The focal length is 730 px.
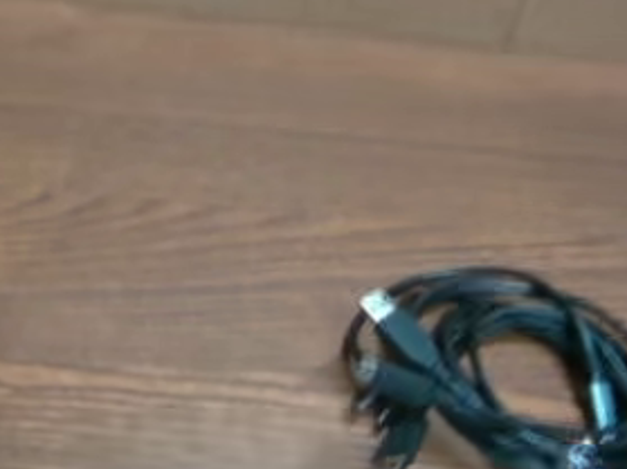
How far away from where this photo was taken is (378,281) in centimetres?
39.6

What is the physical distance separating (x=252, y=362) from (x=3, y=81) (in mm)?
278

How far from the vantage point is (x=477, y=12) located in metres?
0.645

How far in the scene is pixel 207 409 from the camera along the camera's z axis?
30.9 cm

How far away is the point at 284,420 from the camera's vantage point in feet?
1.032

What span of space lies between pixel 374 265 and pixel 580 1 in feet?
1.243

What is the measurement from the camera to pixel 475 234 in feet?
1.465

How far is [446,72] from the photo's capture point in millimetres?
607

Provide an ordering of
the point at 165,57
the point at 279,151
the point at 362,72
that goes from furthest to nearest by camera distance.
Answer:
1. the point at 362,72
2. the point at 165,57
3. the point at 279,151

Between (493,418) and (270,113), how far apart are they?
0.905 feet

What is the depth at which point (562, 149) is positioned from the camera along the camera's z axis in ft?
1.797

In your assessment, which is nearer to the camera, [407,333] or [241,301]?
[407,333]

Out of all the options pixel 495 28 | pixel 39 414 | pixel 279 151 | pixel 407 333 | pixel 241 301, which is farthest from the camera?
pixel 495 28

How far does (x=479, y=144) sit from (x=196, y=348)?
28.4 centimetres

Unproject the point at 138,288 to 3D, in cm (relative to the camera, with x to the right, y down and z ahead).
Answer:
(-8.7, 2.7, 35.4)

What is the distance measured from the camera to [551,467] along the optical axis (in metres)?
0.303

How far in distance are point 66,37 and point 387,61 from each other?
255mm

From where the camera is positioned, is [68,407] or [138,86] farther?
[138,86]

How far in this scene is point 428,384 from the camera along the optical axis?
1.007 ft

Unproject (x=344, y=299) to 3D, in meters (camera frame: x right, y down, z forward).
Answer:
(0.015, 0.033, 0.380)

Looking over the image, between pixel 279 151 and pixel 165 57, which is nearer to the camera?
pixel 279 151

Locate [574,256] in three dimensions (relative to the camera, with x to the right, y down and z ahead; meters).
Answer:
(0.150, 0.013, 0.451)

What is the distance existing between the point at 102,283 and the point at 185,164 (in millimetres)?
115
